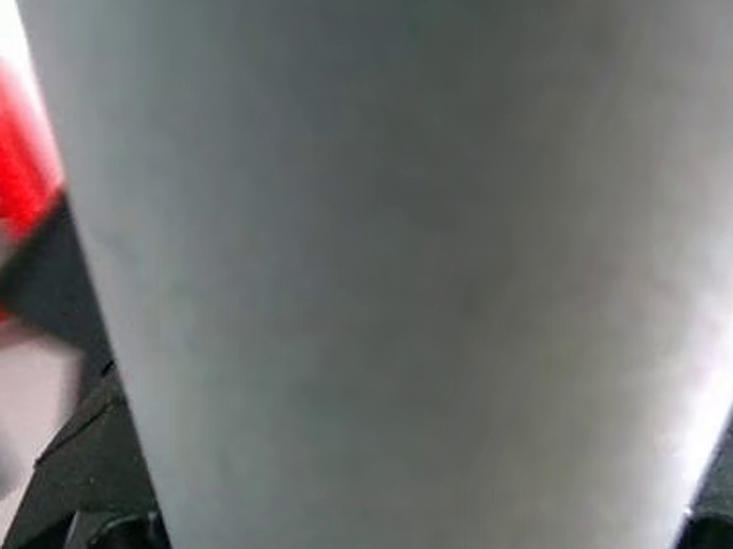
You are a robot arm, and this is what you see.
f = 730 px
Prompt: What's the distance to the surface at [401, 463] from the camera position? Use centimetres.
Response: Roughly 4.9 centimetres.

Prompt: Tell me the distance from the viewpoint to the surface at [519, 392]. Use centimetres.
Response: Looks like 4.6 centimetres.

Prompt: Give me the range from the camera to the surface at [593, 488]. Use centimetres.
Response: Roughly 5.3 centimetres.

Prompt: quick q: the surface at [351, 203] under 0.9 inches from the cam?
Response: nope

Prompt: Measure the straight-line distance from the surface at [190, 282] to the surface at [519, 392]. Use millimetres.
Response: About 21 millimetres apart.

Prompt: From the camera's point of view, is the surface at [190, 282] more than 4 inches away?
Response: nope

